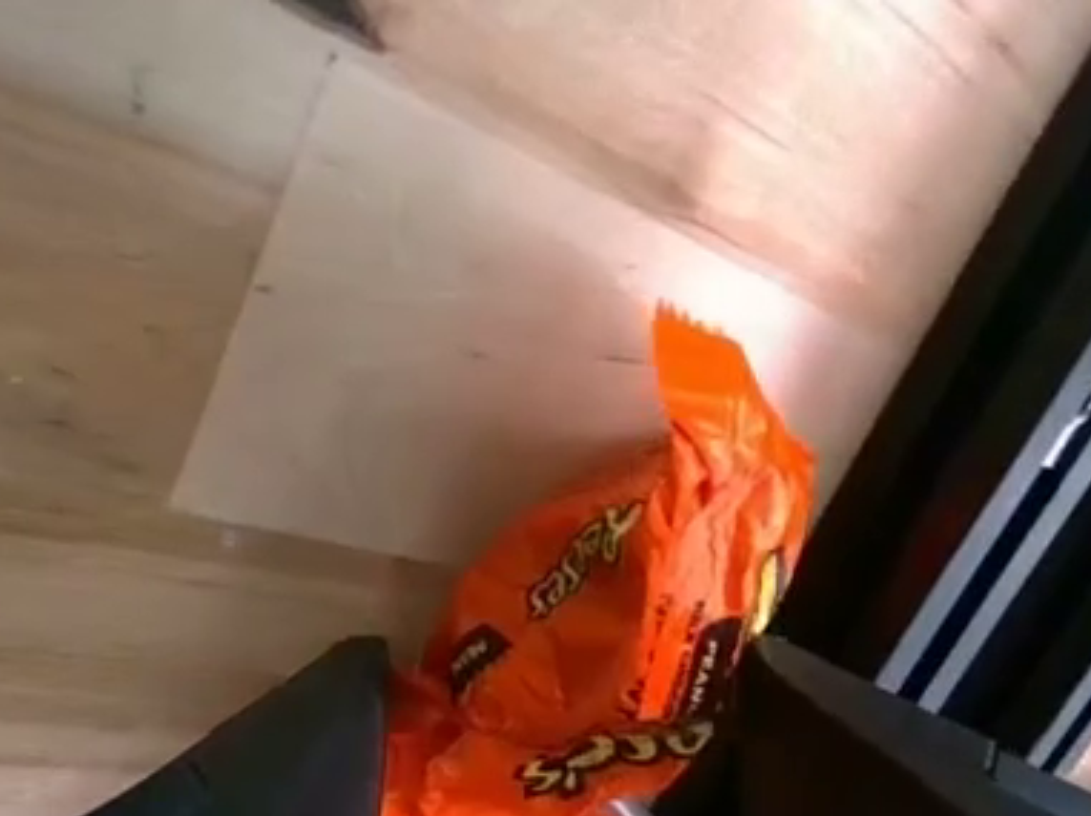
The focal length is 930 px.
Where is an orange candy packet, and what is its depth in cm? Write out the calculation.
Location: (556, 702)
Edges: (480, 558), (710, 728)
Span in the image = sqrt((710 - 480)^2 + (728 - 558)^2) = 286 px
True span ≈ 3.1 cm
Distance = focal length * true span / span in the image = 930 * 3.1 / 286 = 10.1 cm
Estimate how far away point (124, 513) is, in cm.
8.7
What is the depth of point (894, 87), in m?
0.10
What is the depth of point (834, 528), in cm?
13.3
